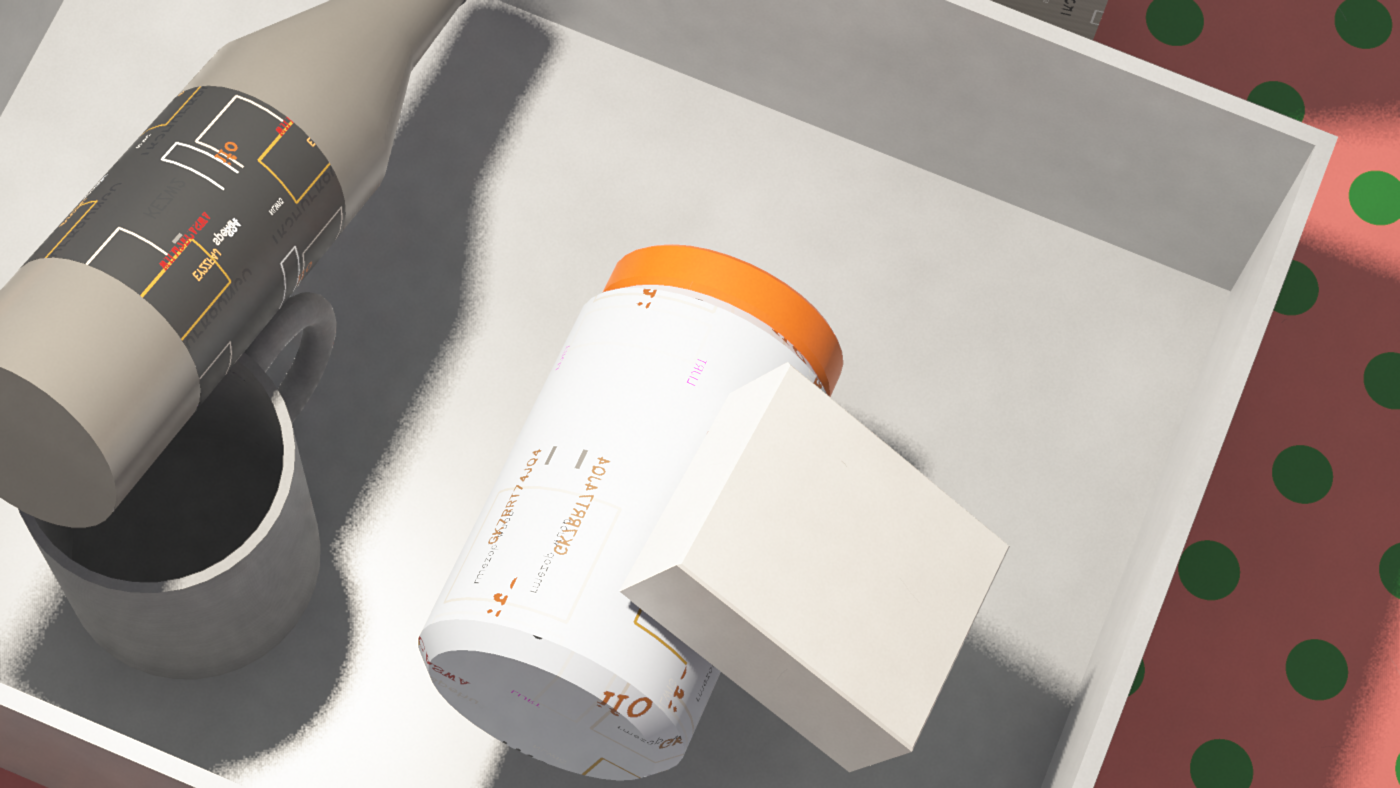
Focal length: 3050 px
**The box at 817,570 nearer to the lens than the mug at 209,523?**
yes

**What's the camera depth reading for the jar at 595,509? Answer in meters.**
about 0.830 metres

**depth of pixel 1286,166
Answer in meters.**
about 0.896 metres

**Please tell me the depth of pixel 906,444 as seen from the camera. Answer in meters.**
about 0.966 metres

